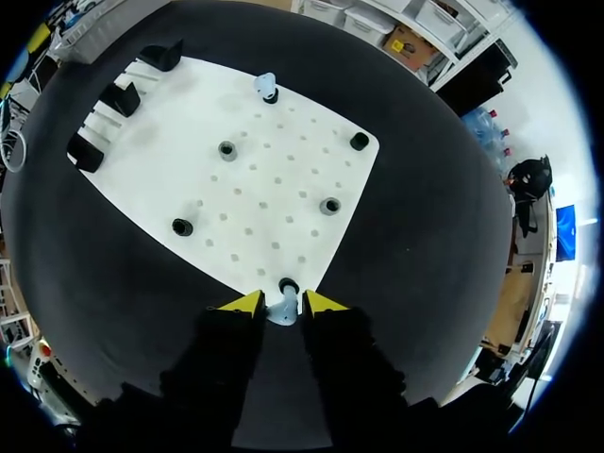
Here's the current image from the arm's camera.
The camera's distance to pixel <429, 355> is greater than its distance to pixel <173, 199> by 1 inch.
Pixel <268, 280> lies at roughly 5 inches from the camera.
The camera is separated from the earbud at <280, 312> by 4 inches.
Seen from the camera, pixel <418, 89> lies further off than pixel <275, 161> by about 2 inches.
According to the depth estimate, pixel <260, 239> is 5 inches from the camera.
